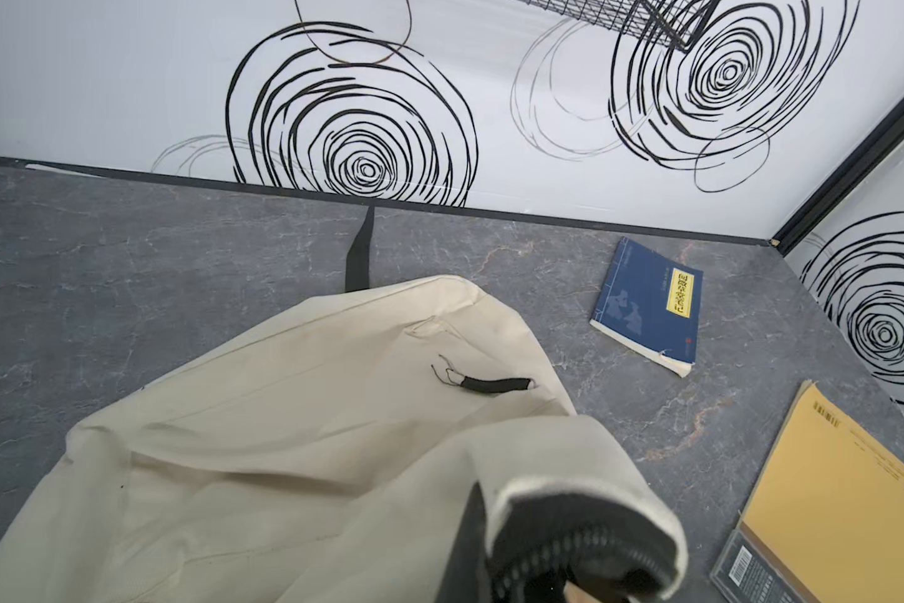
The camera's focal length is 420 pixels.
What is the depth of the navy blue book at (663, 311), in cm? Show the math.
Physical span ≈ 13.2 cm
Endpoints: (603, 284), (697, 327)
Span in pixels = √((697 − 603)² + (327 − 284)²) = 103 px
Distance = focal length × physical span ÷ span in pixels = 420 × 13.2 ÷ 103 = 53.8 cm
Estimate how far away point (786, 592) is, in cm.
37.4
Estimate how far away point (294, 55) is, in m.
0.476
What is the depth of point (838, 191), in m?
0.715
